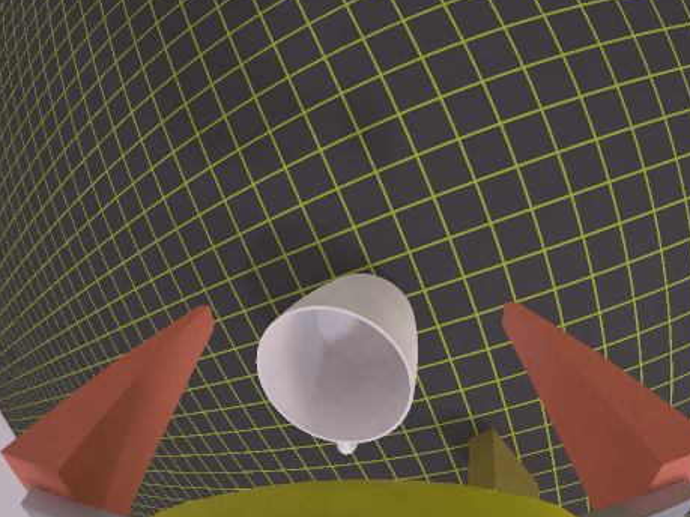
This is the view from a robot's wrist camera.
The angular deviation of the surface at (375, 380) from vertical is 9 degrees.
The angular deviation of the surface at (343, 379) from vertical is 9 degrees.
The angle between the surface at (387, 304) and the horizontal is 85 degrees.
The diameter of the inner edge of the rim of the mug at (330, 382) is 9 cm.
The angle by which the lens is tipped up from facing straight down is 23 degrees.
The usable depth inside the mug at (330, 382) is 8 cm.
